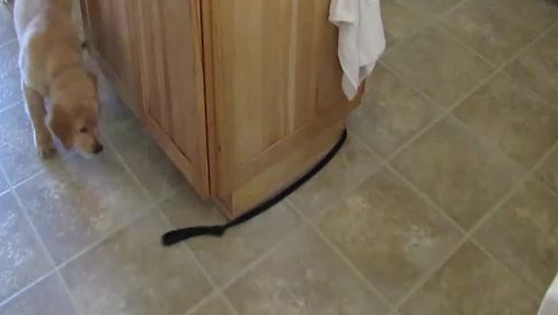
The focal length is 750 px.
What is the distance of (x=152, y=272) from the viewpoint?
1749mm

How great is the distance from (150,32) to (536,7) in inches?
55.1

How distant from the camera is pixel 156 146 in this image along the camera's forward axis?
2017 millimetres

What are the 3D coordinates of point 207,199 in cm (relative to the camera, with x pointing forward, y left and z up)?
(185, 17, -10)

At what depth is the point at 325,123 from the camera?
1.86m

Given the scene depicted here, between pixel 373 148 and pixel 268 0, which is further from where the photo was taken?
pixel 373 148

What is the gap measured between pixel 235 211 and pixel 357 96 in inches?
17.1

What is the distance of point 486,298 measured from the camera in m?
1.72

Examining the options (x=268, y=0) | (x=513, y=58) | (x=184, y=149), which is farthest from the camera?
(x=513, y=58)

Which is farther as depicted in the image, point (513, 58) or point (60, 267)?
point (513, 58)

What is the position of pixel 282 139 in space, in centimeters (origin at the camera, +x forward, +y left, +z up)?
(176, -1, 4)

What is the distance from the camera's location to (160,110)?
176 cm

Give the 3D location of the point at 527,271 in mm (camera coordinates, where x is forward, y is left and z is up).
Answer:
(1777, -582, -267)

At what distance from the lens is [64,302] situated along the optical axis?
169 cm

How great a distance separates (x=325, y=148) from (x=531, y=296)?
624mm

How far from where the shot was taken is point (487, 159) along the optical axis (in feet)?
6.61

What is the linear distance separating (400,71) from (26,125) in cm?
108

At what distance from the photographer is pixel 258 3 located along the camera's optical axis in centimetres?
146

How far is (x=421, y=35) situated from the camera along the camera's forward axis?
7.70 feet

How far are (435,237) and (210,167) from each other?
0.58 metres

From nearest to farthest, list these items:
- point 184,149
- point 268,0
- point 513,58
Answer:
1. point 268,0
2. point 184,149
3. point 513,58

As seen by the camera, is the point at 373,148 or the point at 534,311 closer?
the point at 534,311

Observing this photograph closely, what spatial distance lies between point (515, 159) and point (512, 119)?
0.15 metres
